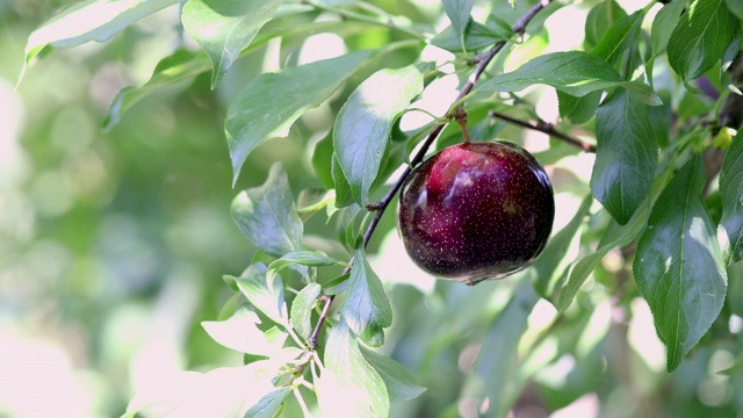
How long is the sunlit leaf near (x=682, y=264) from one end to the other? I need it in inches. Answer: 3
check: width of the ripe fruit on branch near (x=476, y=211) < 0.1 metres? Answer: Yep
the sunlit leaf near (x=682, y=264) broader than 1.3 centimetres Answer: Yep
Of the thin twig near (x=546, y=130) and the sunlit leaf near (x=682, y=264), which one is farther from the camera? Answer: thin twig
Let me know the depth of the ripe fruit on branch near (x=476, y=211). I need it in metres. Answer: 0.48
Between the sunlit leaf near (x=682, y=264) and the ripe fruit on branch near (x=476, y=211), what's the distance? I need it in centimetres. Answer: 7
